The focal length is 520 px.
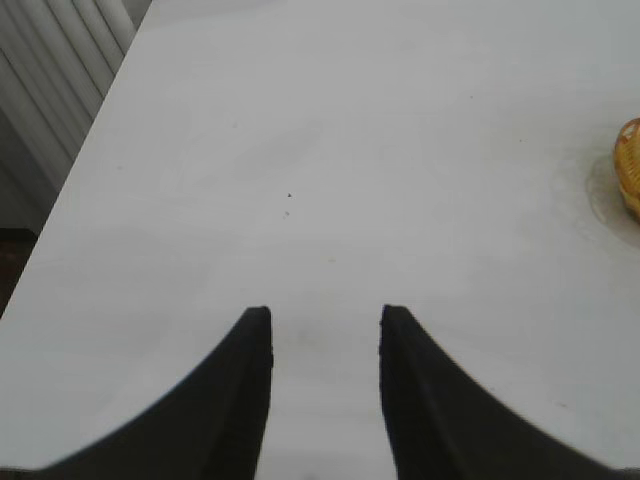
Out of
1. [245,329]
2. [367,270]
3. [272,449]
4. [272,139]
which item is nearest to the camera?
[245,329]

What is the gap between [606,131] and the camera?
0.49 meters

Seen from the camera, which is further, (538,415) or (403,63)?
(403,63)

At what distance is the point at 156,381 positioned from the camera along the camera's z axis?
36.9cm

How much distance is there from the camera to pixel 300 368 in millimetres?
369

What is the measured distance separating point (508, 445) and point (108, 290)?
39.7 centimetres

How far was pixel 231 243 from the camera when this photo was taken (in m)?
0.43

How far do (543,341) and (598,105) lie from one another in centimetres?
27.1

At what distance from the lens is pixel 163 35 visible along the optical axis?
23.87 inches

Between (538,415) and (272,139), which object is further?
(272,139)

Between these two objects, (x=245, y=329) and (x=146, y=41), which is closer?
(x=245, y=329)

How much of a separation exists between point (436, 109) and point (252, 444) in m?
0.47

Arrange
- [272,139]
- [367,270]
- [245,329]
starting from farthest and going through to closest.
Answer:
[272,139] → [367,270] → [245,329]

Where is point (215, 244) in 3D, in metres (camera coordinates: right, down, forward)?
(-0.093, 0.015, 0.434)

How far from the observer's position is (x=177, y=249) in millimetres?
433

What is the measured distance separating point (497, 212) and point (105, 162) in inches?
14.27

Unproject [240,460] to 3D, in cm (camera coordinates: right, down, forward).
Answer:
(-1.4, 3.8, 8.5)

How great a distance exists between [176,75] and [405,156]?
0.882 feet

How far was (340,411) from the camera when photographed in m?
0.35

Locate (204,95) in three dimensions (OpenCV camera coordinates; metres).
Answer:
(-0.128, -0.138, 0.543)

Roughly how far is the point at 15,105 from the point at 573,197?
2.470 ft

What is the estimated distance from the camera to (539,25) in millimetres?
592

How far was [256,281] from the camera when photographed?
412 millimetres
